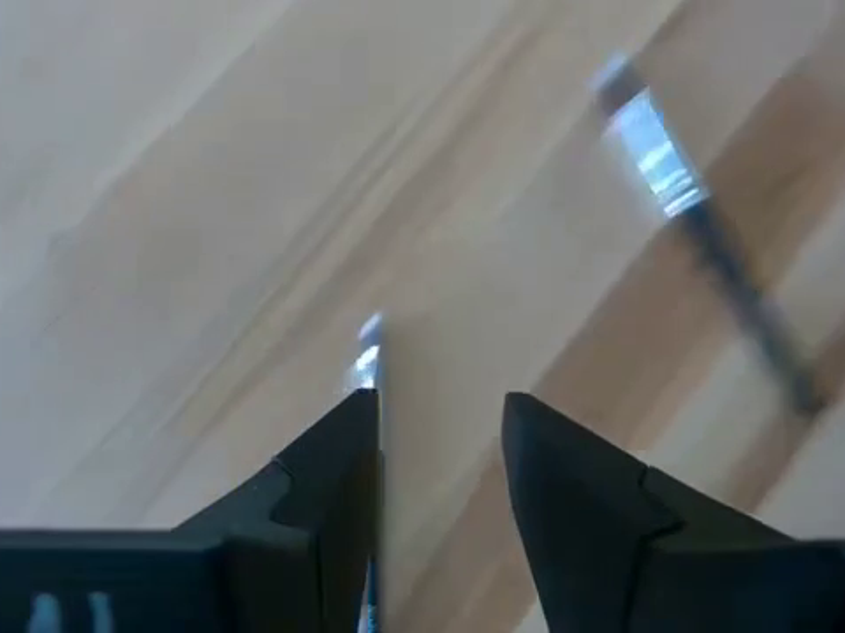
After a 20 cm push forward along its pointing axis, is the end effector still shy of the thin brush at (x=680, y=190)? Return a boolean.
False

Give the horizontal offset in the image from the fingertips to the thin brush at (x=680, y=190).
Right: 84 mm.

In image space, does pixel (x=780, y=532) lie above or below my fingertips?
Below.

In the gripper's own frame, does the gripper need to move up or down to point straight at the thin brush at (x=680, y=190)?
Up.

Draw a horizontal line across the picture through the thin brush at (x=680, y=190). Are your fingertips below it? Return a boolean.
True.

